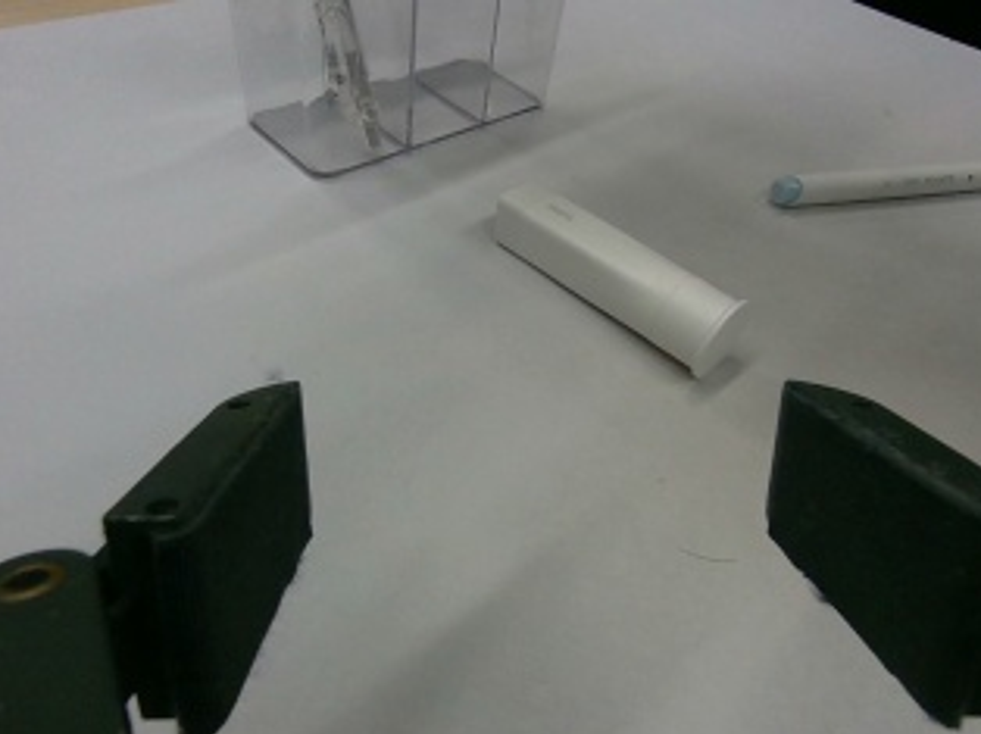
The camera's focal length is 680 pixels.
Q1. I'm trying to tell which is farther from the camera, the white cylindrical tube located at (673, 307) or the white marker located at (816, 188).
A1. The white marker

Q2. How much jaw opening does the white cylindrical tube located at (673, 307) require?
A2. 0.9 inches

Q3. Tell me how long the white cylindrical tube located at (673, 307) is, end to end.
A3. 3.6 inches

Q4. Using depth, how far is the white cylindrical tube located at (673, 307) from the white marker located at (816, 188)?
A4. 5.0 inches

